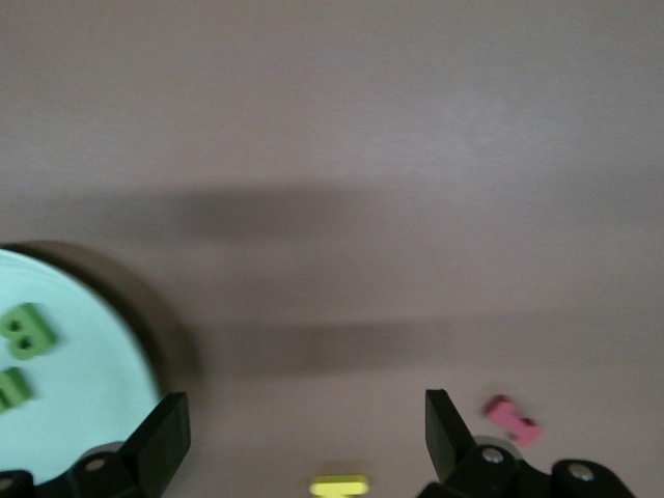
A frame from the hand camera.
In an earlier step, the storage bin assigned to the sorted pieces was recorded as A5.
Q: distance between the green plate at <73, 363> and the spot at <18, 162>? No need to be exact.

5in

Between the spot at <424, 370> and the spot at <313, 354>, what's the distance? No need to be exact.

3in

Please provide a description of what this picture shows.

The picture shows a greyish surface viewed past two black gripper fingers, with a round pale turquoise object bearing green letter-like pieces at the left, a yellow piece at the bottom edge and a pink piece at the lower right.

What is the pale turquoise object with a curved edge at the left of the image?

It appears to be a round plate or a similar flat, disc-shaped item.

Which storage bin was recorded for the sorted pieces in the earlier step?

The storage bin recorded for the sorted pieces was A5.

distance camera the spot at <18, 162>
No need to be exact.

9in

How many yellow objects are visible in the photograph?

There is one yellow object visible.

